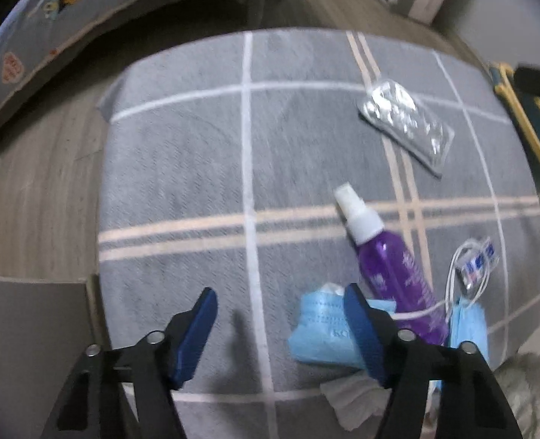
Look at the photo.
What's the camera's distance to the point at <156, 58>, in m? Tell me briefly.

The camera is separated from the point at <156, 58> by 0.195 m.

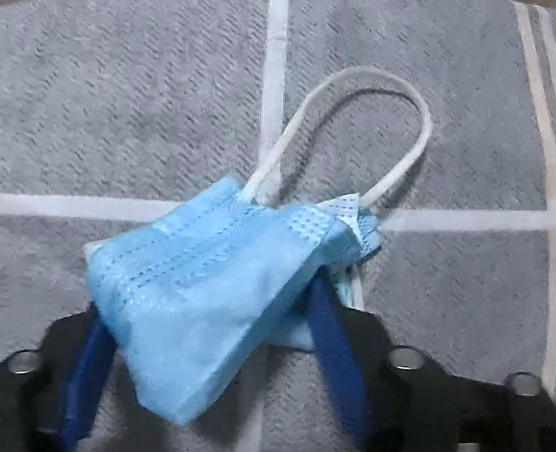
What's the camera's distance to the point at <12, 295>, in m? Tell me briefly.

The camera is separated from the point at <12, 295> by 0.122 m.

